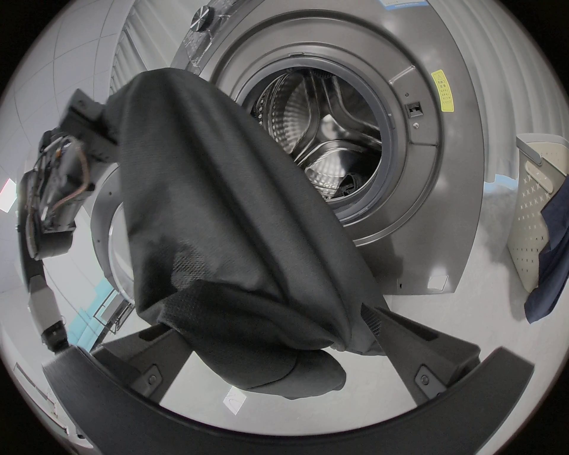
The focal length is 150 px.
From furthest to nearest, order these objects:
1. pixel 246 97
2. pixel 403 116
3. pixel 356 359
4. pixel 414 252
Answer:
1. pixel 356 359
2. pixel 414 252
3. pixel 246 97
4. pixel 403 116

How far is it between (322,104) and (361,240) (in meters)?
0.42

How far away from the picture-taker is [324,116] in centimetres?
41.1

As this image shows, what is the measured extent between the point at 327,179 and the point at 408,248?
0.40m

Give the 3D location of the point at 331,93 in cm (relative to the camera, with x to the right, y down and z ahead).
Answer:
(13.9, -39.9, 35.7)

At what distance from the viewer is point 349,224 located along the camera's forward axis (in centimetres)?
30.4

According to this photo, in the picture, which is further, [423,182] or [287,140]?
[287,140]

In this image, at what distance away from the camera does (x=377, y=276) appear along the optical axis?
354 millimetres

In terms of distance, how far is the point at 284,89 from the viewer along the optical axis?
413mm

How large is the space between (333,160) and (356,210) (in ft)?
1.07

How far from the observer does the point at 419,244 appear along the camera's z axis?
242 millimetres

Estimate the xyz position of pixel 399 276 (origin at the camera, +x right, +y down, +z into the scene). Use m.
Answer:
(0.284, 0.122, 0.319)

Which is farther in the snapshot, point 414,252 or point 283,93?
point 283,93

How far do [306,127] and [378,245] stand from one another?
433mm

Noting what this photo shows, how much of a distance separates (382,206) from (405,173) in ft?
0.23

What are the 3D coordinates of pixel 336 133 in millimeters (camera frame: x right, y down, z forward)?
(166, -303, 434)

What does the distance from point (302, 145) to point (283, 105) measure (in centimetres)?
16.5

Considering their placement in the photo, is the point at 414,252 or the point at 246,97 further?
the point at 414,252

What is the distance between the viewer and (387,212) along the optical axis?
9.76 inches

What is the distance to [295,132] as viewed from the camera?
1.667 feet

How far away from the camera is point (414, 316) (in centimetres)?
30.4

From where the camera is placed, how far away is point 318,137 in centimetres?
47.2

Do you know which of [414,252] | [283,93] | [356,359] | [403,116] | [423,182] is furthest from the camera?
[283,93]
